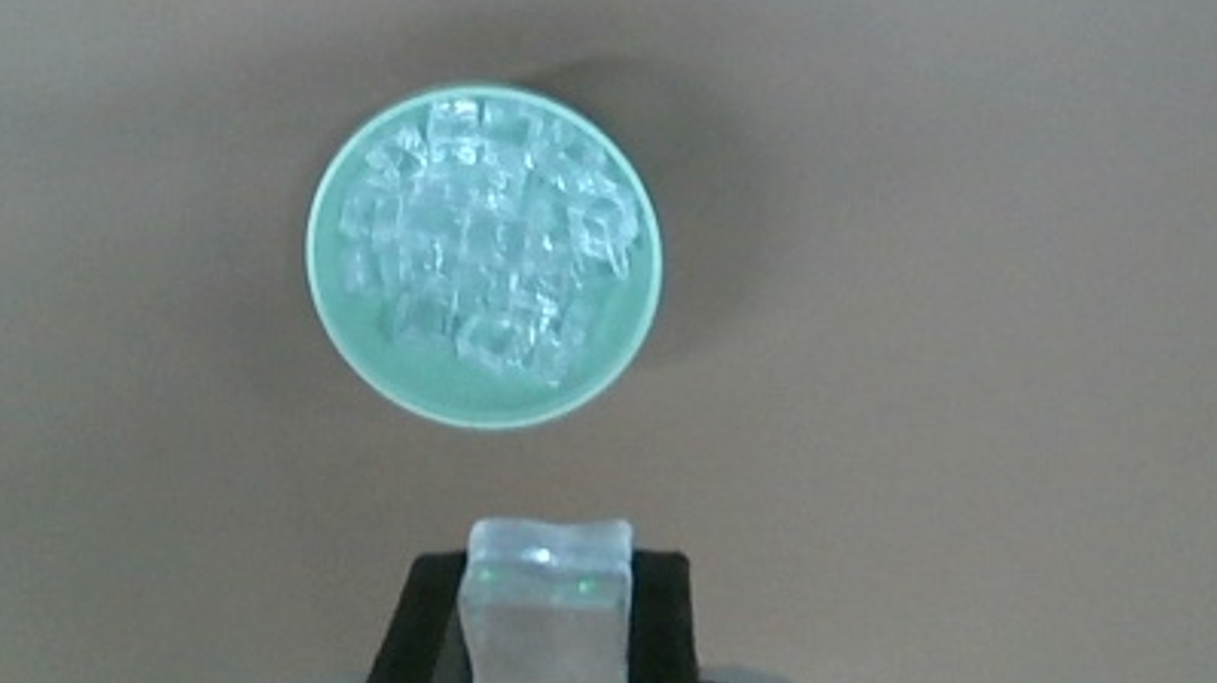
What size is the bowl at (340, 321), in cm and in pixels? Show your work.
Real size ~ 13.5 cm
Opposite edges: (306, 257), (663, 257)
Apparent size = 663 - 306 = 357 px
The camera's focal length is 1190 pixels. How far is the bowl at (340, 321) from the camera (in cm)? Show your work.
Distance from the camera = focal length * real size / apparent size = 1190 * 13.5 / 357 = 45.0 cm
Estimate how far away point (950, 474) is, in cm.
51.1
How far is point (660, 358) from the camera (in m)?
0.503
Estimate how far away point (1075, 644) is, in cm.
53.0
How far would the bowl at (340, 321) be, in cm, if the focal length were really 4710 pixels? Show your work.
Distance from the camera = focal length * real size / apparent size = 4710 * 13.5 / 357 = 178.1 cm
